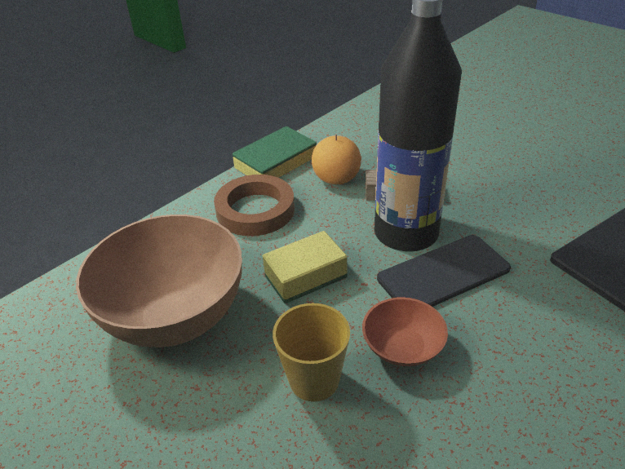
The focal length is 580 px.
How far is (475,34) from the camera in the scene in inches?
50.48

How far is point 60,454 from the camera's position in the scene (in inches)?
21.87

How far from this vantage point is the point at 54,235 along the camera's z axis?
1766mm

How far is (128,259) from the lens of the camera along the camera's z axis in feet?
2.302

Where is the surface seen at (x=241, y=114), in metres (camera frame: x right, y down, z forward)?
(-0.281, -0.477, 2.292)

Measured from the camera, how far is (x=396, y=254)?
2.464 feet

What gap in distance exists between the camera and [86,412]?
0.590 m

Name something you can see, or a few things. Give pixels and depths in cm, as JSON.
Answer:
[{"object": "bowl", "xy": [405, 331], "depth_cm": 64.9}, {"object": "phone", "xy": [445, 272], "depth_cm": 71.2}, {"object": "cup", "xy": [312, 342], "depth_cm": 61.1}]

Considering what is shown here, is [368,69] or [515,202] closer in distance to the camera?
[515,202]

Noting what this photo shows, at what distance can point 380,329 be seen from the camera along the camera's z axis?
0.648 m

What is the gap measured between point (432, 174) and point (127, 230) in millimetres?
369

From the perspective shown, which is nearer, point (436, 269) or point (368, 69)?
point (436, 269)

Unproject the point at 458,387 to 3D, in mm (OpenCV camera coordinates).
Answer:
(151, 159, 595)

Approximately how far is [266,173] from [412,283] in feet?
0.969

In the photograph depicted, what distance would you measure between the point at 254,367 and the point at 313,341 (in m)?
0.072

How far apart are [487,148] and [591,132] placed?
183mm

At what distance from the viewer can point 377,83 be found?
2.451 meters

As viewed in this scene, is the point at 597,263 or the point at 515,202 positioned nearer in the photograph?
the point at 597,263
